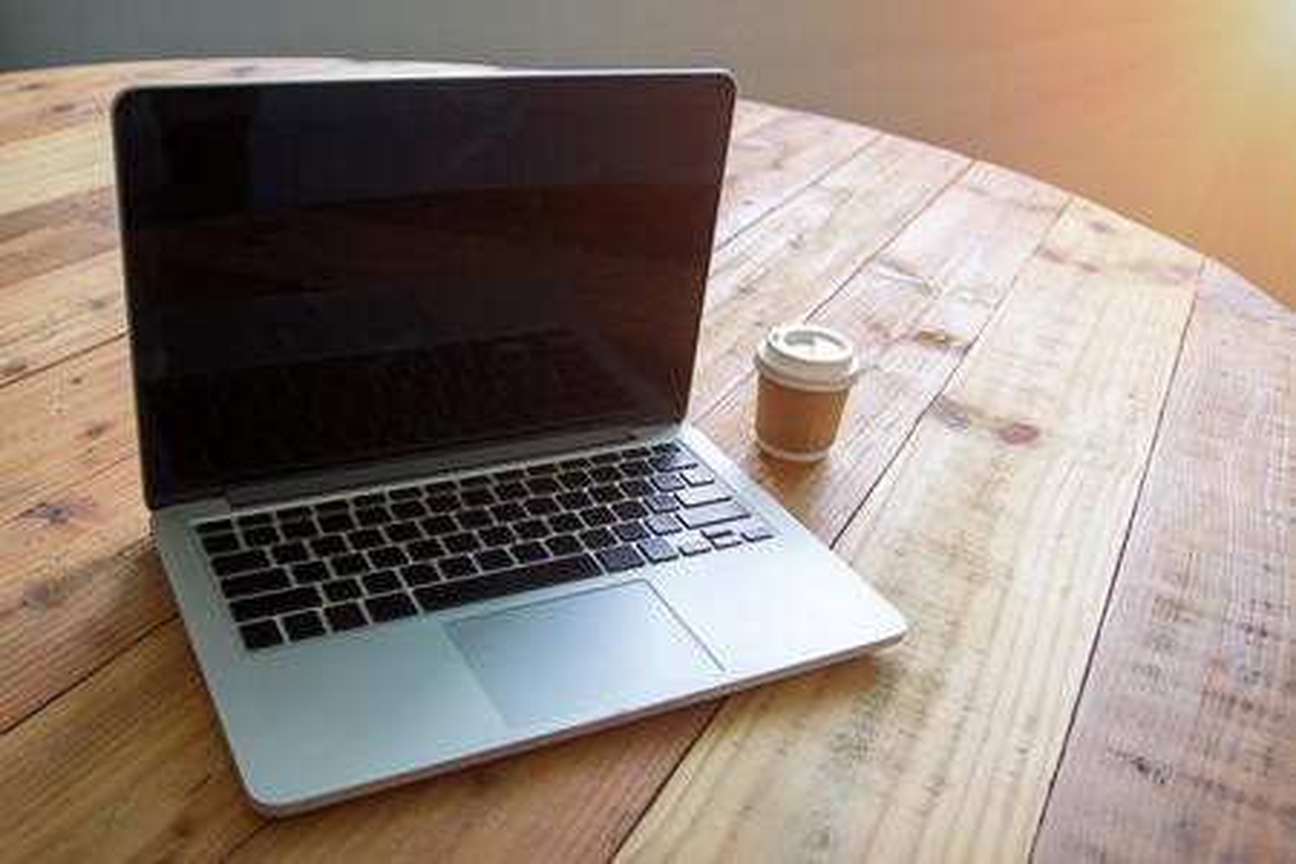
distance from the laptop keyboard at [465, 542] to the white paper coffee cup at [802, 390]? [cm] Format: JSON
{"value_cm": 22.6}
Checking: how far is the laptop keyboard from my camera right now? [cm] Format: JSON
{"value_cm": 91.3}
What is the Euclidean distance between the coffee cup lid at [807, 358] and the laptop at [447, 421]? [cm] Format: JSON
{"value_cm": 21.2}
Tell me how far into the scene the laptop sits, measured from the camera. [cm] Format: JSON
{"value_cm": 96.1}
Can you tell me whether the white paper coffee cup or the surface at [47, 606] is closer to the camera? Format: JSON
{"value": "surface at [47, 606]"}
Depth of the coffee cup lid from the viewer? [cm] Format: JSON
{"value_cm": 101.9}
